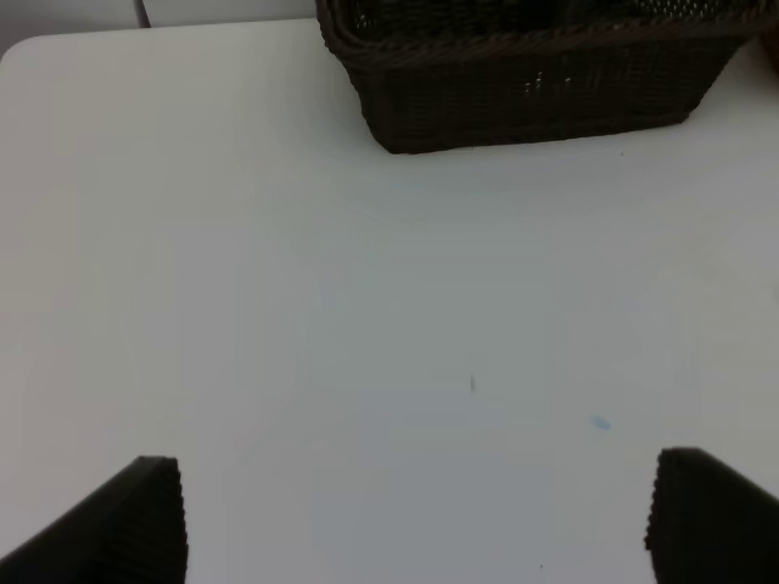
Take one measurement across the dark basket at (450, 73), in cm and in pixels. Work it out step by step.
Physical size ≈ 25.2 cm
Edges: (349, 76), (717, 76)
Size in the image = 717 − 349 = 368 px
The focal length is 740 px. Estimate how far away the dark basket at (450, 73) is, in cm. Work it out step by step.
Distance from the camera = focal length × physical size ÷ size in the image = 740 × 25.2 ÷ 368 = 50.7 cm
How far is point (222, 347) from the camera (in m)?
0.44
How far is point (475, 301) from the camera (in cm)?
46.1
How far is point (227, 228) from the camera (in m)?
0.50
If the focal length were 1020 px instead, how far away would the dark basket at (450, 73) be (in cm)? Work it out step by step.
Distance from the camera = focal length × physical size ÷ size in the image = 1020 × 25.2 ÷ 368 = 69.8 cm
